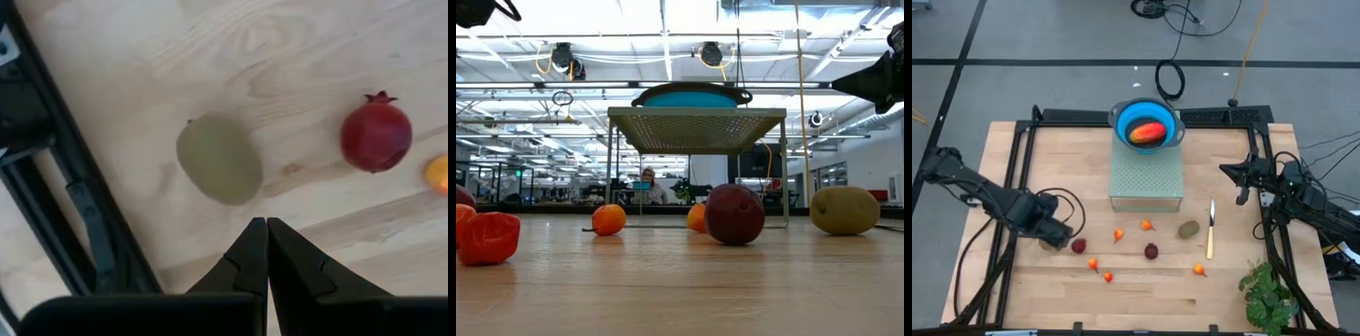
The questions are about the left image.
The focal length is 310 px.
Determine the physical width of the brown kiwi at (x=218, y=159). ~5.0 cm
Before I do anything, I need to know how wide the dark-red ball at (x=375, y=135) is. ~4.3 cm
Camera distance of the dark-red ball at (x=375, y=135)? ~19.3 cm
